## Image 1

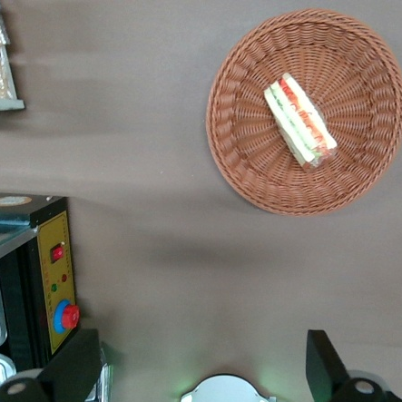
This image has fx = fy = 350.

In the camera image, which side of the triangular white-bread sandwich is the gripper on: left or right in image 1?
Left.

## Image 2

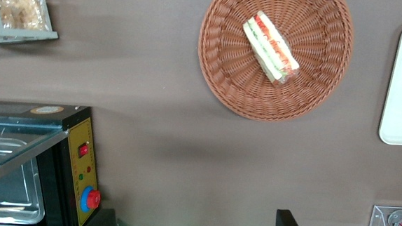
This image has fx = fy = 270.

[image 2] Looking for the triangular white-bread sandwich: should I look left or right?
Right.

